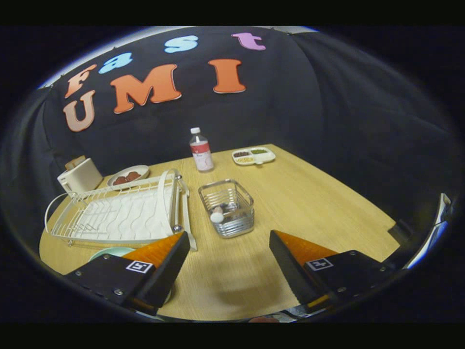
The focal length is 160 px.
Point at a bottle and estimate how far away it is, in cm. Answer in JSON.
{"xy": [201, 151], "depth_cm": 50.2}
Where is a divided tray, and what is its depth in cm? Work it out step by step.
Pixel: (253, 156)
Edge pixels: (232, 158), (274, 154)
Apparent size = √((274 - 232)² + (158 - 154)²) = 42 px
Real size ≈ 16.4 cm
Depth = focal length · real size / apparent size = 160 · 16.4 / 42 = 62.5 cm
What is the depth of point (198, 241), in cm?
28.8
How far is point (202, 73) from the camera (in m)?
0.540
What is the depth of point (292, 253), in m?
0.094
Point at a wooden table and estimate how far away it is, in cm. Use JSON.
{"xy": [297, 203], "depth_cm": 34.5}
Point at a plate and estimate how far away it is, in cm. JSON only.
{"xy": [113, 251], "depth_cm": 23.3}
